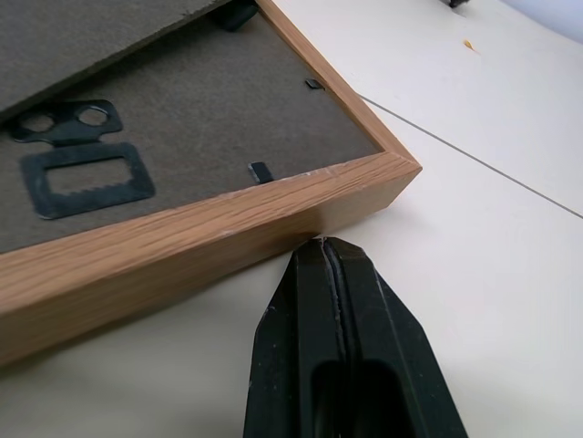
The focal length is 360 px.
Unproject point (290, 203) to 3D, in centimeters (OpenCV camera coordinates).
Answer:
(0.0, -0.3, 8.3)

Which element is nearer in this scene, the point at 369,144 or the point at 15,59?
the point at 15,59

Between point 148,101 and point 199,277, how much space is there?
0.171ft

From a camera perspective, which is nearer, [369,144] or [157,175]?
[157,175]

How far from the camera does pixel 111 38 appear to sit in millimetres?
95

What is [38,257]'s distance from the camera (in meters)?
0.060

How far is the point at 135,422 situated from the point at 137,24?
0.102 metres

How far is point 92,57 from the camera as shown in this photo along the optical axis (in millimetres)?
90

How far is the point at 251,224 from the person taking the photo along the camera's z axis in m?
0.075

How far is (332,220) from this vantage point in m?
0.101

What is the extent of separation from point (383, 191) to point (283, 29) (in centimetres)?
8.0

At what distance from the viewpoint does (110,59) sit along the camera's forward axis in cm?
9.3

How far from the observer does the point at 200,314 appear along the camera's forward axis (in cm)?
8.7

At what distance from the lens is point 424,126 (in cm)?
18.1

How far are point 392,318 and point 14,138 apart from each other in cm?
9.0

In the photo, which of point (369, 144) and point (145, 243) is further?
point (369, 144)

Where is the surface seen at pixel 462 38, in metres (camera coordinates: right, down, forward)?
(0.148, -0.155, 0.304)

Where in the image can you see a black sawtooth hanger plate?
(80,172)
